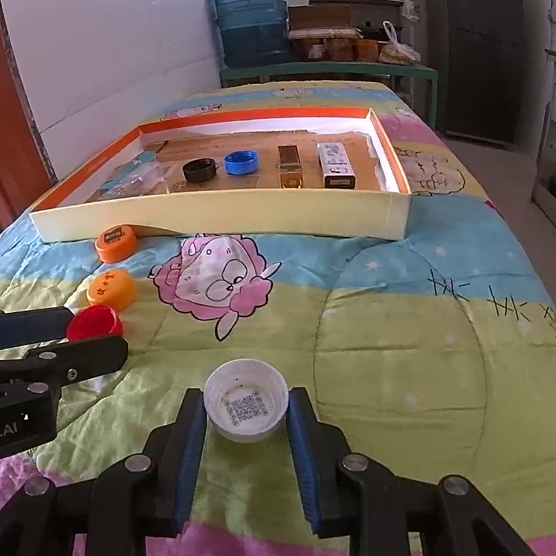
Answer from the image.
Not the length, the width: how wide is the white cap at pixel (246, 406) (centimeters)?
about 3.0 centimeters
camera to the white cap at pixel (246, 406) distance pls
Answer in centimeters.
about 11.7 centimeters
